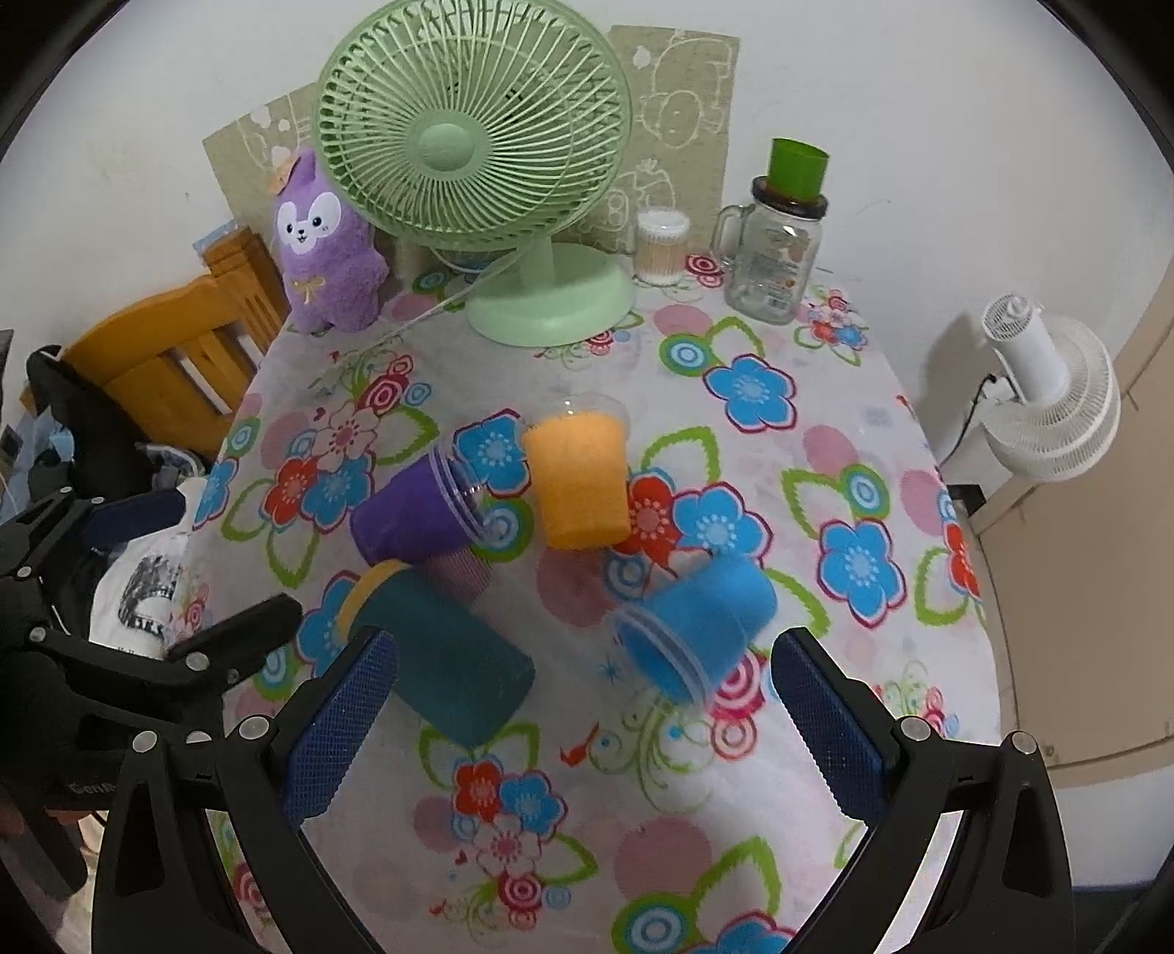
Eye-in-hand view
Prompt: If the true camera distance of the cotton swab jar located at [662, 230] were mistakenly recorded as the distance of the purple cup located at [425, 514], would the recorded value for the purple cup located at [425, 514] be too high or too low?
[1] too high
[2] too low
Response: 1

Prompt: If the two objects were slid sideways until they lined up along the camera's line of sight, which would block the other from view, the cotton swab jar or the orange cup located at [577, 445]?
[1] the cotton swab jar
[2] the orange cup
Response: 2

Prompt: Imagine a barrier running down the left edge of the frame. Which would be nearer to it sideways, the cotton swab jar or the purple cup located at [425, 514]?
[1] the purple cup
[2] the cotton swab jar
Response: 1

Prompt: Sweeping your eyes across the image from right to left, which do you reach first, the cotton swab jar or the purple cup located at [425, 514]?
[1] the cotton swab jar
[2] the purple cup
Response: 1

